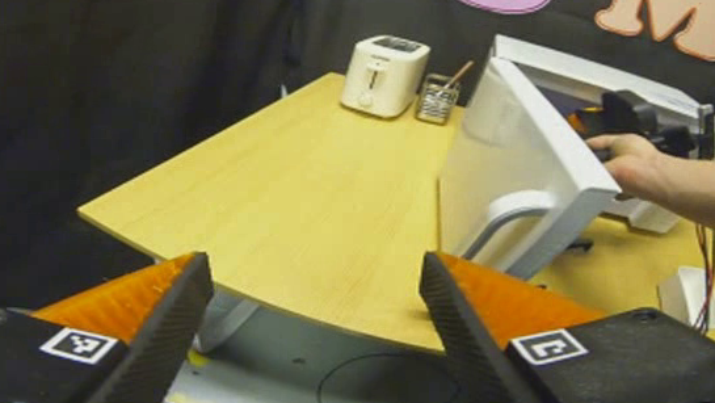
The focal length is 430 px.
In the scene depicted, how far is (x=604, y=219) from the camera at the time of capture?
2.116ft

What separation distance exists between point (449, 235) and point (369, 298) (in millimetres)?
133

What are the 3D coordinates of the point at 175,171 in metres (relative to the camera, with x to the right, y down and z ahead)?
(-0.237, -0.036, 0.510)

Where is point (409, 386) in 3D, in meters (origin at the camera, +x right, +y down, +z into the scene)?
(0.143, 0.562, 1.004)

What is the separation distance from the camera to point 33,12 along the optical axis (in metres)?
0.392

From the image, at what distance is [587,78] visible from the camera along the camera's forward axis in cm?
50.2

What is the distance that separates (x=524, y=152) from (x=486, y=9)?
2.127ft

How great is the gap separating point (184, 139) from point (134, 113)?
0.561 feet

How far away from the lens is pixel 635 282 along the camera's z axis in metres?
0.501

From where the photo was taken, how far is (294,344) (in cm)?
104.3

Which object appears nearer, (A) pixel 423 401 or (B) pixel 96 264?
(B) pixel 96 264

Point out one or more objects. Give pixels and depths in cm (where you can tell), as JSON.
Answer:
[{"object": "white microwave", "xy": [591, 78], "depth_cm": 51.0}, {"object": "white block", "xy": [686, 294]}, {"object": "wooden table", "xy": [295, 202], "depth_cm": 52.6}, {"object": "small pen holder", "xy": [437, 99], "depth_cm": 83.2}, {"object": "white toaster", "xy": [385, 75], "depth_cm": 73.1}]

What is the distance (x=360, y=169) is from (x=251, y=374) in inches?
26.59

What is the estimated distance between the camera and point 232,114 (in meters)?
0.970

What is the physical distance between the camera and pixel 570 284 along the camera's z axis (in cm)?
49.9

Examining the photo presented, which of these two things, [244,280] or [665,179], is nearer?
[665,179]

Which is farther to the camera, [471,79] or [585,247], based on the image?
[471,79]

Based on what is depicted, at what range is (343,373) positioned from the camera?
3.294ft
